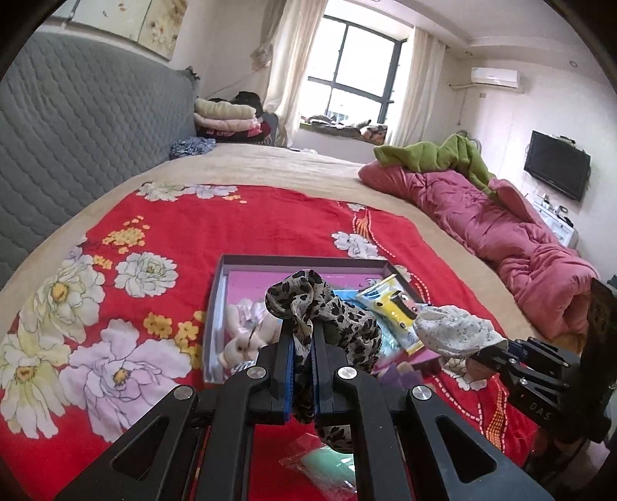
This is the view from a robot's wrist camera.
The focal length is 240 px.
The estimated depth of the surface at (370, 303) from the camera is 0.31 meters.
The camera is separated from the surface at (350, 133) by 2.63 meters.
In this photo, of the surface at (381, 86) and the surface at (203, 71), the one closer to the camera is the surface at (203, 71).
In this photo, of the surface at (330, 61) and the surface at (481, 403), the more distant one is the surface at (330, 61).
